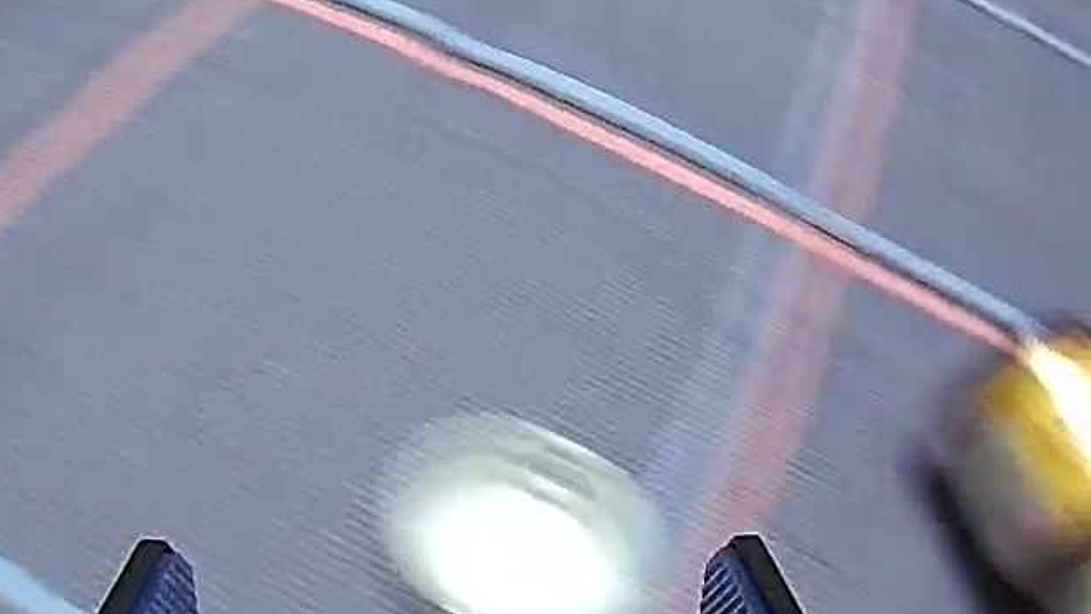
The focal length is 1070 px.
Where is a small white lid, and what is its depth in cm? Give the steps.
Pixel: (524, 559)
Endpoints: (385, 476), (647, 607)
Apparent span = sqrt((647 - 385)^2 + (607 - 476)^2) = 293 px
True span: about 5.2 cm
Depth = focal length * true span / apparent span = 1070 * 5.2 / 293 = 19.0 cm
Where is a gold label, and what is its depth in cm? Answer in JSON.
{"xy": [1079, 498], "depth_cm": 16.9}
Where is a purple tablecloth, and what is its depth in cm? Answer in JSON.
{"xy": [281, 238], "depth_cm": 21.8}
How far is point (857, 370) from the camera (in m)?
0.226
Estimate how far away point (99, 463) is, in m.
0.179
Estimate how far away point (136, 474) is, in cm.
18.0
